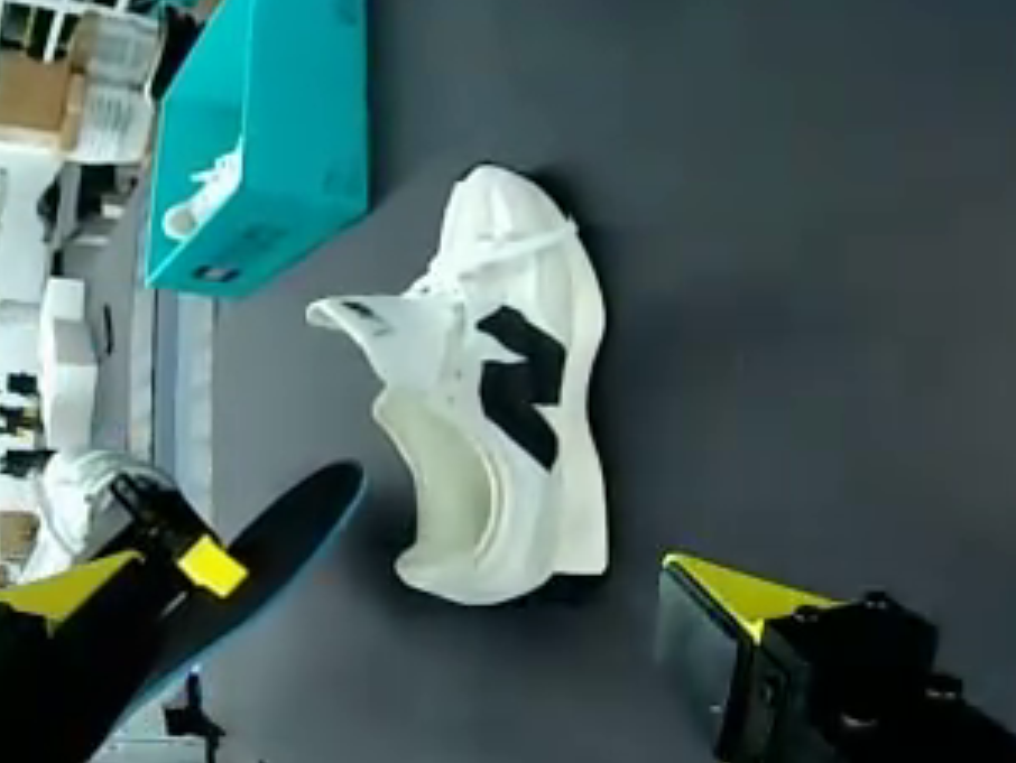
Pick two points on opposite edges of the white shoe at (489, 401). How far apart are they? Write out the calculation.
True size: about 21.3 cm
Endpoints: (437, 254), (551, 578)
Size in pixels = sqrt((551 - 437)^2 + (578 - 254)^2) = 343 px
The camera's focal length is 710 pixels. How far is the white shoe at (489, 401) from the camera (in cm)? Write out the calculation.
Depth = focal length * true size / size in pixels = 710 * 21.3 / 343 = 44.1 cm
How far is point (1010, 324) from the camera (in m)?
0.23
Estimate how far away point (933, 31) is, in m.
0.26
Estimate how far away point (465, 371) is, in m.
0.40
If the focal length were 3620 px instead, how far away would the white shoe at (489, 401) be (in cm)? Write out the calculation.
Depth = focal length * true size / size in pixels = 3620 * 21.3 / 343 = 224.8 cm
